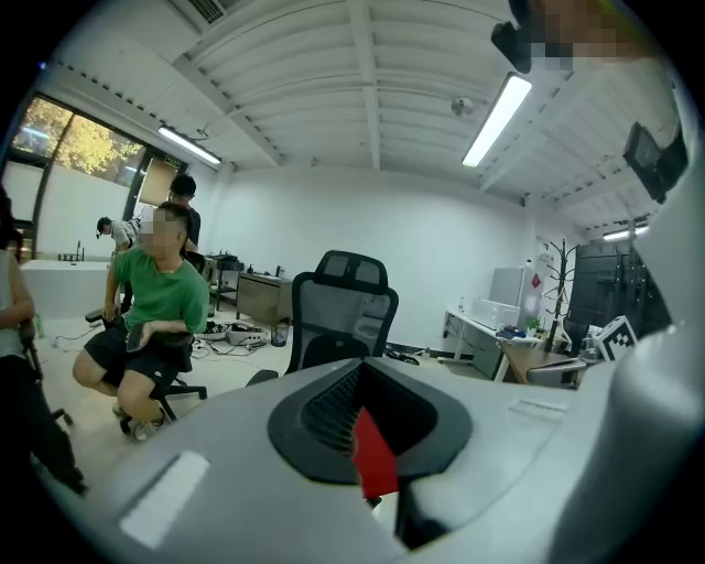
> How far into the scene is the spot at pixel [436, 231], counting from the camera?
2.13 meters
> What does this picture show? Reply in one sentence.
It is a wide fisheye view of a white-walled workspace with several people, office furniture and parts of pale equipment in the foreground.
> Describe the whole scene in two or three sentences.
A fisheye camera looks across a bright room with white walls, a white beamed ceiling and long ceiling lights. Several people are on the left near large windows, while desks, a coat stand and dark cabinets are on the right. Pale smooth surfaces with a dark recess and a red piece fill the foreground.
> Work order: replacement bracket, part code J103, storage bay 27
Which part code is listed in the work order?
J103
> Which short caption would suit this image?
Fisheye view of a busy workspace
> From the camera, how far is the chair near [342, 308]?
0.73 meters
